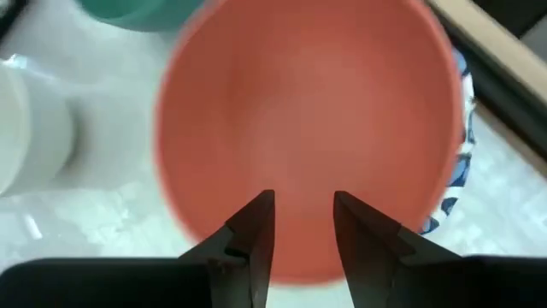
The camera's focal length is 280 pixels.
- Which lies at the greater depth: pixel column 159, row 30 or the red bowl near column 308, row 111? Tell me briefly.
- pixel column 159, row 30
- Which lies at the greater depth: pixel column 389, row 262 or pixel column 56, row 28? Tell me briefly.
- pixel column 56, row 28
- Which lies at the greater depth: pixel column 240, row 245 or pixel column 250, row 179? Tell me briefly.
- pixel column 250, row 179
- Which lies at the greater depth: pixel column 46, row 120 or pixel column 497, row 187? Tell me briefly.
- pixel column 46, row 120
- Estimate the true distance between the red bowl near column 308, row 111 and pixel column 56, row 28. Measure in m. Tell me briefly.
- ~0.393m
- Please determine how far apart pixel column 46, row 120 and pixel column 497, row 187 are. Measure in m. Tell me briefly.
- 0.421m
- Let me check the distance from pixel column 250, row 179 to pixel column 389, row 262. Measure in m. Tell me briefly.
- Around 0.144m.
